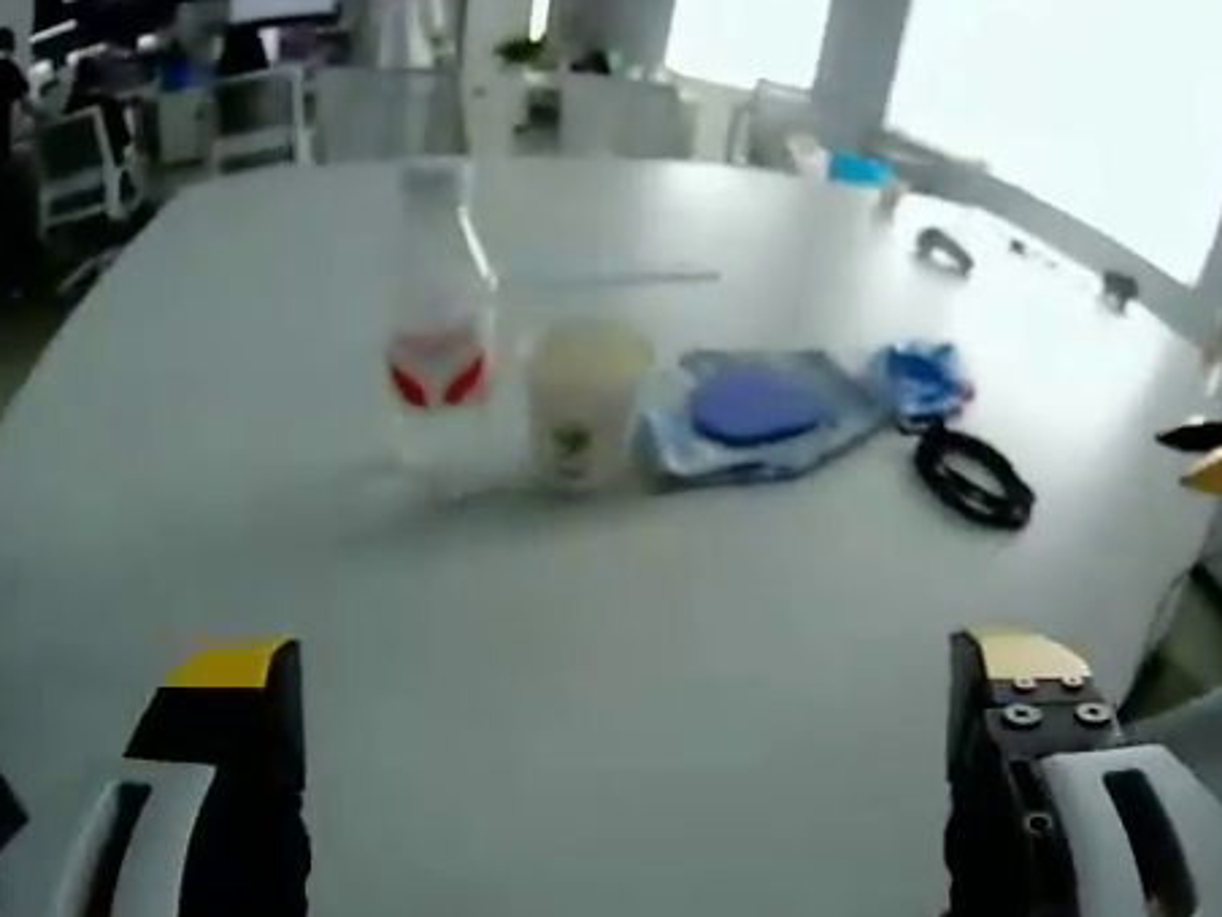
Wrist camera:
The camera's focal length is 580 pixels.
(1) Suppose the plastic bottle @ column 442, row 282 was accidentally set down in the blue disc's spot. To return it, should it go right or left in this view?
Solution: Left.
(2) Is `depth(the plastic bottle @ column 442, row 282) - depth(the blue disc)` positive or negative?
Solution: Negative.
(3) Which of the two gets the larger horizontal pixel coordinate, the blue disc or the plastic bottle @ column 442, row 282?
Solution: The blue disc.
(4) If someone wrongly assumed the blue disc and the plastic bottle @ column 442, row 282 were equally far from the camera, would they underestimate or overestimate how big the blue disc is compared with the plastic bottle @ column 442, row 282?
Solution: Underestimate.
